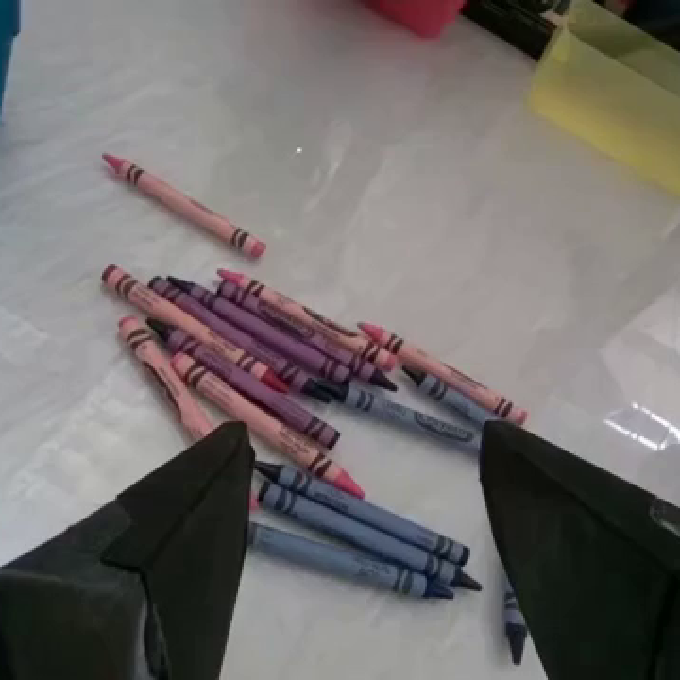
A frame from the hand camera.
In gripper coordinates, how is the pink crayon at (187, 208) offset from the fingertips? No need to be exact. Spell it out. left by three inches, up by one inch, forward by eight inches
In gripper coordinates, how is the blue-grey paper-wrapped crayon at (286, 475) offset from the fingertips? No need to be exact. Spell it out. left by one inch, down by two inches, forward by four inches
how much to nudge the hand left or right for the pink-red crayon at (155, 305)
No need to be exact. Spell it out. left by three inches
